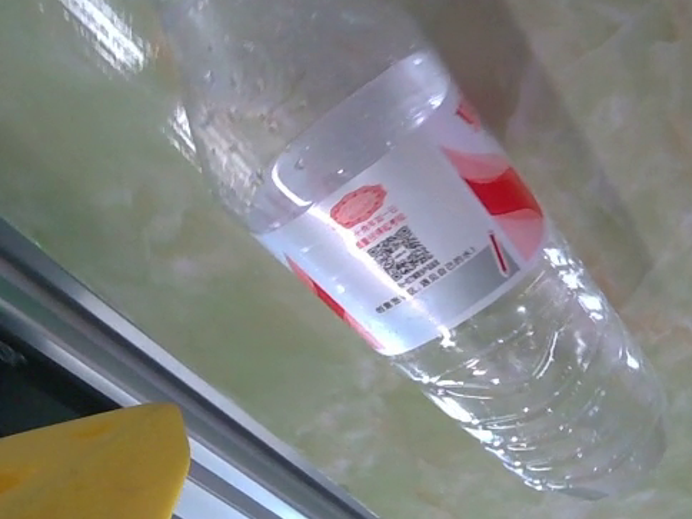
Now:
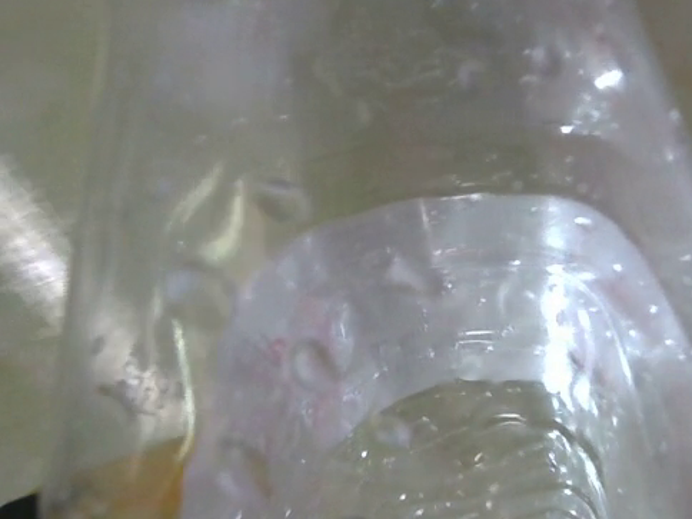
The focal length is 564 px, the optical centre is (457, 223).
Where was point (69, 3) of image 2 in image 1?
out of view
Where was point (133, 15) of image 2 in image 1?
out of view
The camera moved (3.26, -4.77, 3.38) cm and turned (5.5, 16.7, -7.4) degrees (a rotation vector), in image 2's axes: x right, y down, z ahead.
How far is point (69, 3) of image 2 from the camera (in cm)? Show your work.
In image 1: out of view, so can't triangulate
Depth ≈ 10.8 cm
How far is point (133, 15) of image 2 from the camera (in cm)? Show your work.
In image 1: out of view, so can't triangulate
Depth ≈ 11.3 cm
